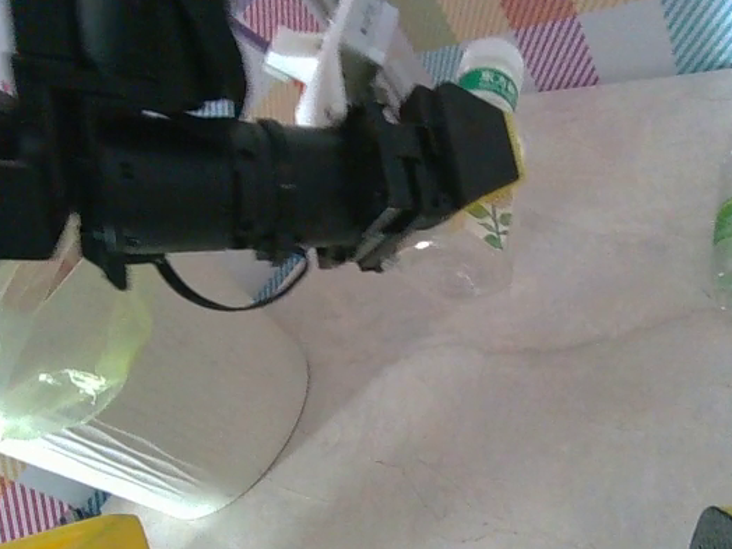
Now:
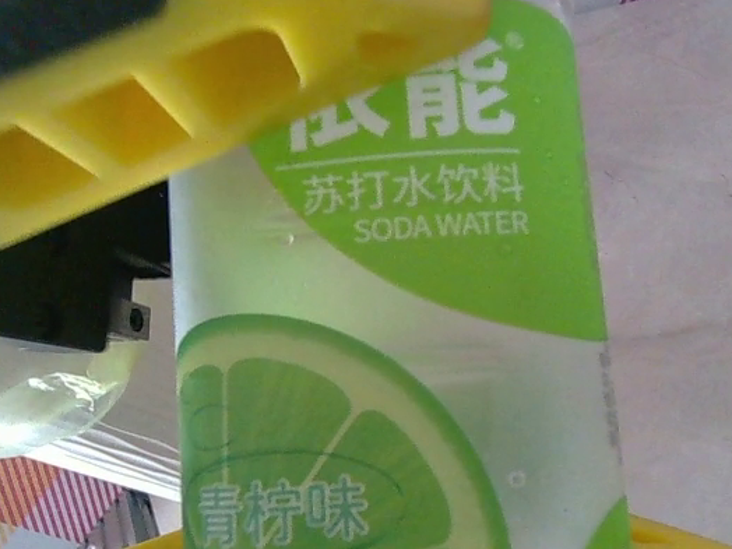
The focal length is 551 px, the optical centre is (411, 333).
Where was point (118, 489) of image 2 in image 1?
[64, 507]
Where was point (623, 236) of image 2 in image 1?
[541, 273]
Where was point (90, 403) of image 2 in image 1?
[92, 397]
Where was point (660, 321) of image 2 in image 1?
[568, 337]
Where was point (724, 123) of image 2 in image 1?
[615, 190]
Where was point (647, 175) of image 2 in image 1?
[559, 227]
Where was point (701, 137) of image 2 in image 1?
[599, 200]
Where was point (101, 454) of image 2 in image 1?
[86, 450]
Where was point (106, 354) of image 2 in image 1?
[111, 353]
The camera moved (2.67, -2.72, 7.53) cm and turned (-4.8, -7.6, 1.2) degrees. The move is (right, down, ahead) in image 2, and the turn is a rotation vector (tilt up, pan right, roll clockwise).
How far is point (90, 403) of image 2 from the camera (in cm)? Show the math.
In image 1: (92, 397)
Lens distortion: small
With the camera's turn undone = (92, 397) rotated by (4.8, 7.6, -1.2) degrees = (186, 353)
Disparity in x = 186 − 90 = 96 px
Pixels from centre = 186 − 411 = -225 px
Depth = (focal length × move right − pixels from centre × move ahead) ÷ disparity = (551 × 2.67 − (-225) × 7.53) ÷ 96 = (1471.17 − (-1694.25)) ÷ 96 = 3165.42 ÷ 96 = 33.0 cm
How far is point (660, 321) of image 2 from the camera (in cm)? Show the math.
In image 1: (568, 337)
Lens distortion: small
With the camera's turn undone = (568, 337) rotated by (4.8, 7.6, -1.2) degrees = (651, 285)
Disparity in y = 285 − 321 = -36 px
Pixels from centre = 285 − 333 = -48 px
Depth = (focal length × move down − pixels from centre × move ahead) ÷ disparity = (551 × (-2.72) − (-48) × 7.53) ÷ (-36) = (-1498.72 − (-361.44)) ÷ (-36) = -1137.28 ÷ (-36) = 31.6 cm
